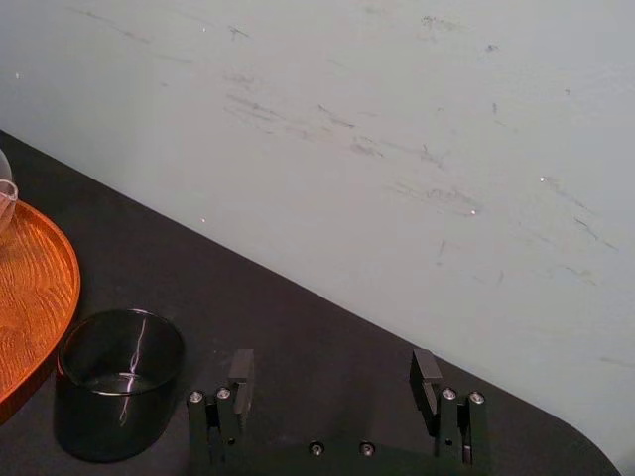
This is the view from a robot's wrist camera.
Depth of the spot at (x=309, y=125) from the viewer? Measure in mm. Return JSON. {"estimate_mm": 381}
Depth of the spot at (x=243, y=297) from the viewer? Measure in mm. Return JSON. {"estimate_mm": 389}
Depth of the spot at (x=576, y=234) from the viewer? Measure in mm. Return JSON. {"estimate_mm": 340}
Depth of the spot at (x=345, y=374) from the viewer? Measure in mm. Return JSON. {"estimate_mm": 347}
